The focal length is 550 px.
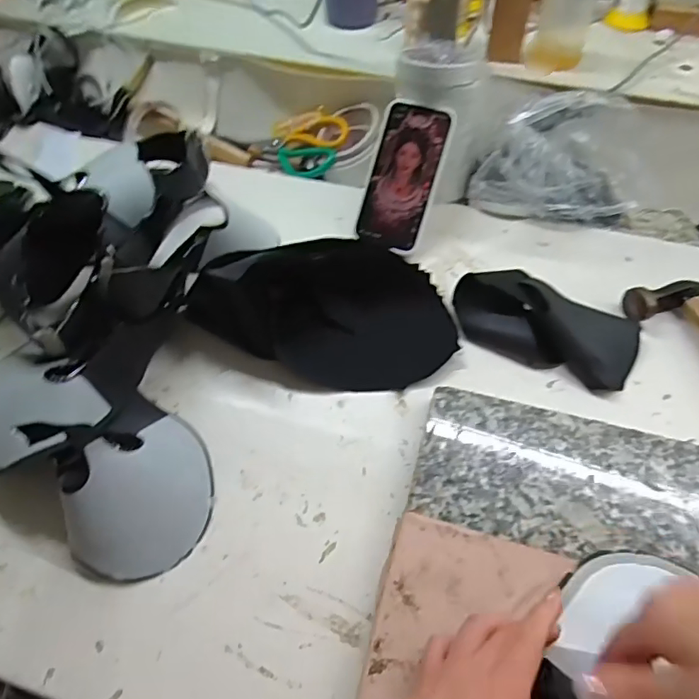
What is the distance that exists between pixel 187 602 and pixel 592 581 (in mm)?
297

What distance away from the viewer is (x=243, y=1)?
86.1 centimetres

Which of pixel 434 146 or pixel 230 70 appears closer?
pixel 434 146

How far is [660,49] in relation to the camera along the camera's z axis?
70.7cm

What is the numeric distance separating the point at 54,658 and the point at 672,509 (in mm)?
473

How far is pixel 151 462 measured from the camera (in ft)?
1.466

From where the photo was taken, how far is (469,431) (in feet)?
1.535

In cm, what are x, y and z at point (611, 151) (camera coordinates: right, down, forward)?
(31.0, -23.4, 64.5)

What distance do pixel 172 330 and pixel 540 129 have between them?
1.580 ft

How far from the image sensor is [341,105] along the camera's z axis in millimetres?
761

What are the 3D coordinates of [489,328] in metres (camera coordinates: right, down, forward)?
(0.142, -0.021, 0.550)

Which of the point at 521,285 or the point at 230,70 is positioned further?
the point at 230,70

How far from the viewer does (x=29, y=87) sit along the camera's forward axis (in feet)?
2.684

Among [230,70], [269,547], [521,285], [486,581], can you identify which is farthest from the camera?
[230,70]

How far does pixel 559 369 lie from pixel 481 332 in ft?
0.272

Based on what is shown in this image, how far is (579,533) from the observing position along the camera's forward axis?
416 mm

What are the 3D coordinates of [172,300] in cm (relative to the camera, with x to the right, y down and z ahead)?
(-17.9, -5.0, 55.2)

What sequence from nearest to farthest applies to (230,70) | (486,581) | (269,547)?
(486,581)
(269,547)
(230,70)

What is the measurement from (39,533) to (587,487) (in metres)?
0.450

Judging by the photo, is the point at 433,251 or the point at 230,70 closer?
the point at 433,251

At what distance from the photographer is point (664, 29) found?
0.757 m

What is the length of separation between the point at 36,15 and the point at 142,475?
2.647ft

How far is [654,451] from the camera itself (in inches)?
17.91
